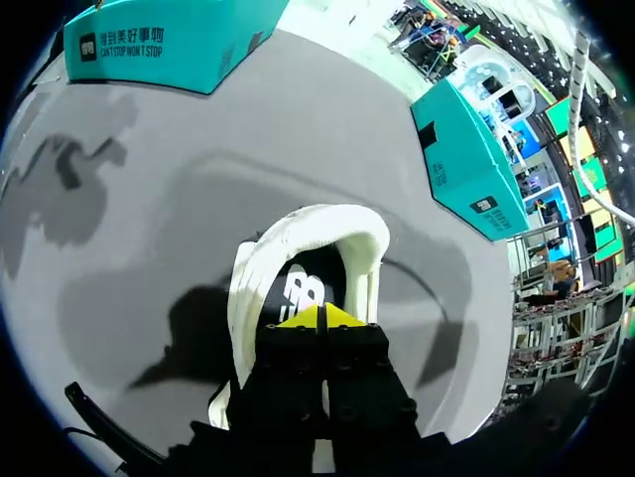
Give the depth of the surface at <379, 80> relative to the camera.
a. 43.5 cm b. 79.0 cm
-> a.
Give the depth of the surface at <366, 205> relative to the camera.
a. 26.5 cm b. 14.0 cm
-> a.
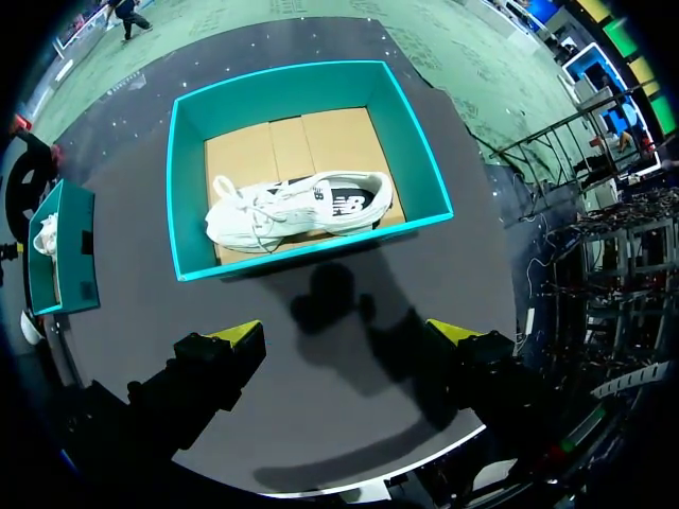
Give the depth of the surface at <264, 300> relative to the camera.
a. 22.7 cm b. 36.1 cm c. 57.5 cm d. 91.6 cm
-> b.
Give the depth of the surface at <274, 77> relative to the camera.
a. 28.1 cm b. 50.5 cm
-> a.
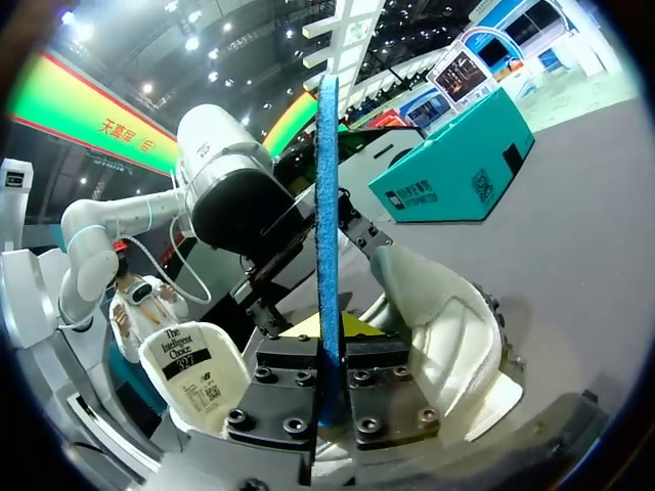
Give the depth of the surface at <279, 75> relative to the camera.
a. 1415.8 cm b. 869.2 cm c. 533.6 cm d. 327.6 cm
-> c.
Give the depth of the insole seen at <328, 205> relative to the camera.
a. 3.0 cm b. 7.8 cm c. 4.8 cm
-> b.
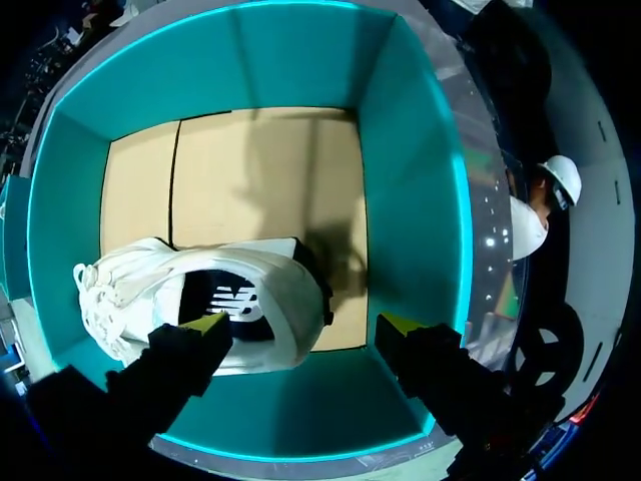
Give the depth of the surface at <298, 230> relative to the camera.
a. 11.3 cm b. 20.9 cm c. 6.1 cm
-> b.
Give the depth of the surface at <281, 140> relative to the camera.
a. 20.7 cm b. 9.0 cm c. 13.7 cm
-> a.
